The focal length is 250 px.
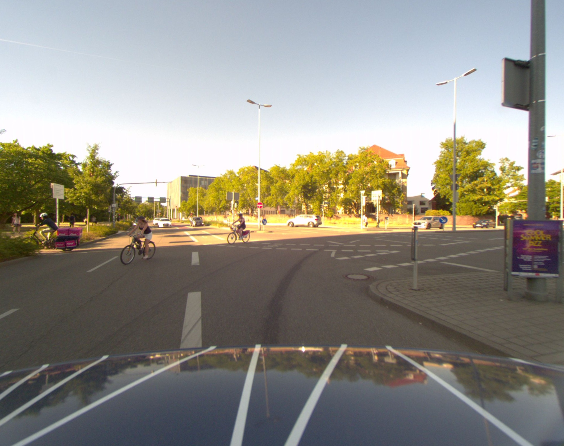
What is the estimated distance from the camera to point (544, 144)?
4198mm

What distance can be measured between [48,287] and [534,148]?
10064mm

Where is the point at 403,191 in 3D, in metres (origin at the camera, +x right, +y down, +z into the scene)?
(29.13, -7.72, 65.00)

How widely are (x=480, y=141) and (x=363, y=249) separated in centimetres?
8781

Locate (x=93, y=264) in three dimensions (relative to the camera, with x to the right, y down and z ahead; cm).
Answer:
(-685, 151, 860)

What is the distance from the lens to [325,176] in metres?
64.0

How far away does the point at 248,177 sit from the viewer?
78.6 metres

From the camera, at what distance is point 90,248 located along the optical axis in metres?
13.5

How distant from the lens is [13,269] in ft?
25.1

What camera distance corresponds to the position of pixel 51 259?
9702 mm

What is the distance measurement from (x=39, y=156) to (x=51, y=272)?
23268 mm

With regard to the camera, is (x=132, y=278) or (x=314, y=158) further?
(x=314, y=158)

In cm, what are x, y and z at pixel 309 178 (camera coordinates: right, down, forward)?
(509, -861, 4966)

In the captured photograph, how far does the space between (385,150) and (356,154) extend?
1564cm

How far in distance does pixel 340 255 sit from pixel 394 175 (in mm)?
71466

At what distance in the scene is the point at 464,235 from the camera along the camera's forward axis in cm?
1880

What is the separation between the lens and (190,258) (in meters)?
9.94

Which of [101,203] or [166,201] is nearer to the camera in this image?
[101,203]

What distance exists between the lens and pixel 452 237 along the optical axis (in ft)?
57.3

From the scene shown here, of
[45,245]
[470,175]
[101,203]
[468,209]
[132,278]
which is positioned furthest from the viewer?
[470,175]

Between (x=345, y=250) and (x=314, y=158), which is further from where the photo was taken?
(x=314, y=158)

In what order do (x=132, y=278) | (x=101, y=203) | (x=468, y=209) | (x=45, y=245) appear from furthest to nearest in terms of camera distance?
(x=468, y=209)
(x=101, y=203)
(x=45, y=245)
(x=132, y=278)

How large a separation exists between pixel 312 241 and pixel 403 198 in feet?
180
